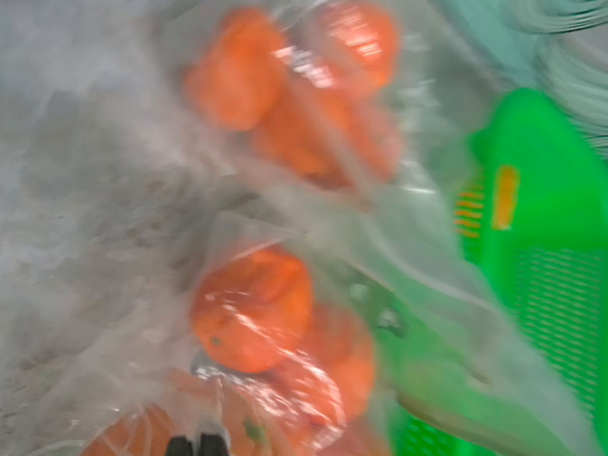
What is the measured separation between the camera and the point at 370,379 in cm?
27.2

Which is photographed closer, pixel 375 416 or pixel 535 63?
pixel 375 416

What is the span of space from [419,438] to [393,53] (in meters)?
0.243

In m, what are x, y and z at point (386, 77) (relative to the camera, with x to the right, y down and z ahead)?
(0.052, -0.097, 0.298)

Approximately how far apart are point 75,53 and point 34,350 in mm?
163

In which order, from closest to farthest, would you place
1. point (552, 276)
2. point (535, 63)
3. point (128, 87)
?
point (128, 87) → point (552, 276) → point (535, 63)

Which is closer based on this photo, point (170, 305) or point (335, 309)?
point (170, 305)

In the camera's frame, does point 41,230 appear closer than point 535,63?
Yes

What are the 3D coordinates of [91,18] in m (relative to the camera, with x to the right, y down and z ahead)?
(-0.127, -0.120, 0.215)

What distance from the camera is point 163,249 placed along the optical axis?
0.243m

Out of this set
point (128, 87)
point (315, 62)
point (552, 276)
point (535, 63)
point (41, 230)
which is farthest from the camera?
point (535, 63)

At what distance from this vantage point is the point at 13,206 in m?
0.182

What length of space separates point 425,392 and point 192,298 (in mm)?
149

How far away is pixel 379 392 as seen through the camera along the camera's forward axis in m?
0.280

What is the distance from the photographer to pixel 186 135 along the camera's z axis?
25.8cm

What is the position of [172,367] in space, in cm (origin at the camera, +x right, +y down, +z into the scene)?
(-8.5, 8.6, 24.6)

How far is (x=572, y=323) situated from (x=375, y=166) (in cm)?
32.8

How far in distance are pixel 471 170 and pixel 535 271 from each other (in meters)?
0.250

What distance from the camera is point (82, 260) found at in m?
0.207

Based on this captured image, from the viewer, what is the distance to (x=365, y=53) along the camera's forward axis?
278 mm

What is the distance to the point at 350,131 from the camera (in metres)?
0.275

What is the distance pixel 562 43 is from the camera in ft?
1.858

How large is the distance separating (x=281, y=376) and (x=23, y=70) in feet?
0.723
